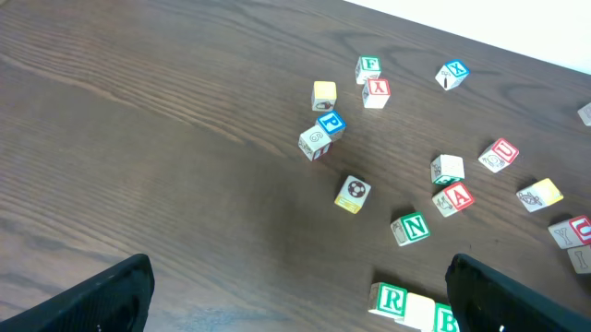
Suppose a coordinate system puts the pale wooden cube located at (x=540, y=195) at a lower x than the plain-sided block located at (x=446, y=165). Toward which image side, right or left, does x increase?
left
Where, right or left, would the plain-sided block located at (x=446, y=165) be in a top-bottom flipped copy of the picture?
right
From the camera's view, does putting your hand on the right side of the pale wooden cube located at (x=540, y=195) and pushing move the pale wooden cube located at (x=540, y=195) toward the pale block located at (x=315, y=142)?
yes
